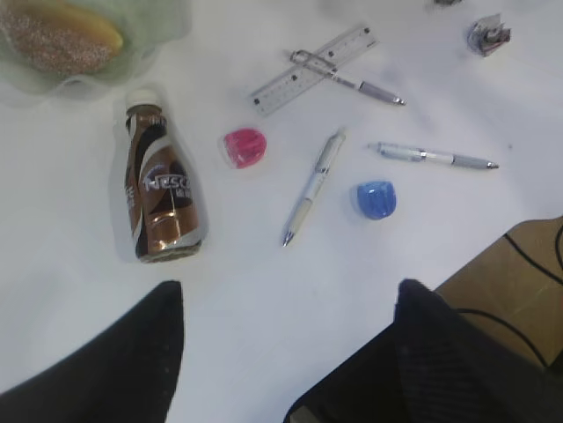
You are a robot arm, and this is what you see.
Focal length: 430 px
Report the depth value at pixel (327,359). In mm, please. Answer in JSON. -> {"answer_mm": 421}
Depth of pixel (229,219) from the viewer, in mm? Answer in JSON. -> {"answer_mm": 437}
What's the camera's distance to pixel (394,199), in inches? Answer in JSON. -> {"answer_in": 17.6}
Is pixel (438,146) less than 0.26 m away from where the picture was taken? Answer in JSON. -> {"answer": false}
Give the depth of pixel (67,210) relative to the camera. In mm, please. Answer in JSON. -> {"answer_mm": 417}
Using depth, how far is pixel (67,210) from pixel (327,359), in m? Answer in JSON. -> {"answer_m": 0.289}
